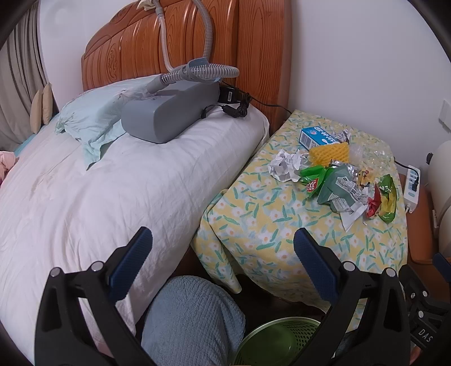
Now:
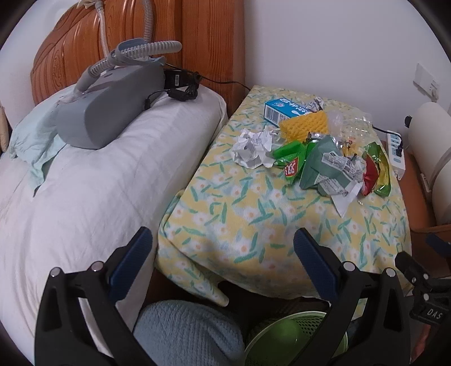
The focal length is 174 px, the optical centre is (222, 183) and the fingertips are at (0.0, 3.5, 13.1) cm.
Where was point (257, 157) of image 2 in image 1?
[287, 173]
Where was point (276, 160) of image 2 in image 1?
[301, 178]
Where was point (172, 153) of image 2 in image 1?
[222, 160]
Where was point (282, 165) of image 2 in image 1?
[305, 183]
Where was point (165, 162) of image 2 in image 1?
[216, 166]
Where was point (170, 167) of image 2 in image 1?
[219, 170]
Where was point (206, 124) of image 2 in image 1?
[251, 140]
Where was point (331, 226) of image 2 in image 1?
[335, 236]
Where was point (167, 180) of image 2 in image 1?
[216, 179]
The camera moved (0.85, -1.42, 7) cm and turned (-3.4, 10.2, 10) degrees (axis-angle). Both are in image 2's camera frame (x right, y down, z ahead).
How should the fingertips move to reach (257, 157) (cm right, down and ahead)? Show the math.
In image 1: (287, 173)
Lens distortion: small
Corrected for the turn = (287, 173) rotated by (3.4, -10.2, -10) degrees = (251, 155)
Disparity in x = 251 - 257 = -6 px, too small to triangulate
Depth by eye: about 26.3 cm
Right of the camera = (x - centre x) * depth / focal length = (257 - 222) * 26.3 / 174 = 5.3 cm
Down from the camera = (y - centre y) * depth / focal length = (157 - 183) * 26.3 / 174 = -3.9 cm
From the fingertips = (right, down, depth) - fingertips = (5.3, -3.9, 26.3) - (0.0, 3.5, 13.1) = (5.3, -7.4, 13.2) cm
Between the fingers? no
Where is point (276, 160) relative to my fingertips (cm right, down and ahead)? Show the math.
In image 1: (301, 178)
Lens distortion: too large to triangulate
Depth by eye: about 24.0 cm
Right of the camera: about 7.8 cm
Down from the camera: about -3.2 cm
From the fingertips = (right, down, depth) - fingertips = (7.8, -3.2, 24.0) - (0.0, 3.5, 13.1) = (7.8, -6.7, 10.9) cm
Between the fingers? no
